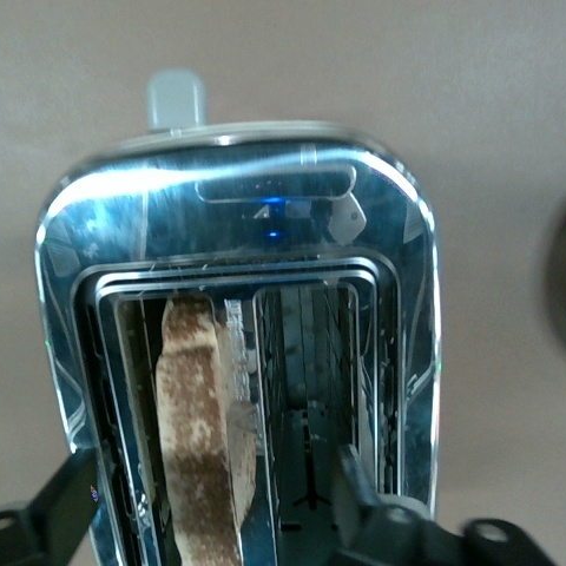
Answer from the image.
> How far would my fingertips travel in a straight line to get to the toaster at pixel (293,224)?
8.8 centimeters
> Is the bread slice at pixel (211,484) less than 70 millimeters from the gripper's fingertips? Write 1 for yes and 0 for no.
1
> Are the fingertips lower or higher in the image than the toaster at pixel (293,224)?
lower
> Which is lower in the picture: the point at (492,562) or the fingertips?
the point at (492,562)
